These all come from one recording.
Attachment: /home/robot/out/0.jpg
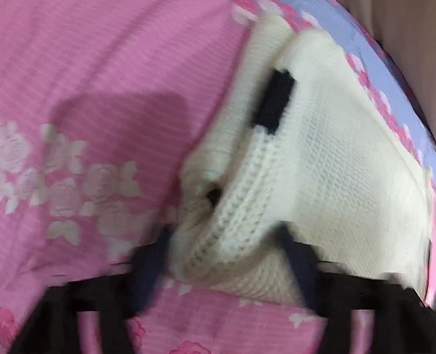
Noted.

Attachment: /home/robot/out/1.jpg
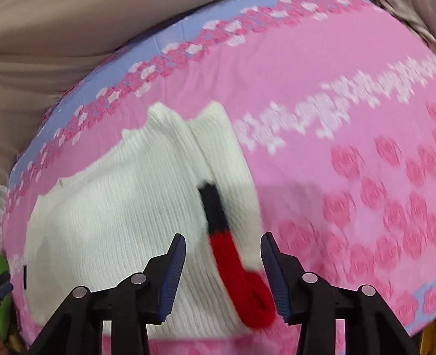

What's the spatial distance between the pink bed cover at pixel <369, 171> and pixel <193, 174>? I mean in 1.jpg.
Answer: 18.9 centimetres
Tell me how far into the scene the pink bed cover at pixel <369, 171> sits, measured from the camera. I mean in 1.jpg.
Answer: 16.9 centimetres
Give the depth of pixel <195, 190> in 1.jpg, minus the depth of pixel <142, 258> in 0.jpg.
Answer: 12.4 centimetres
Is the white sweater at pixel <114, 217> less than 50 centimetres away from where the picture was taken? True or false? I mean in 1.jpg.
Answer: True
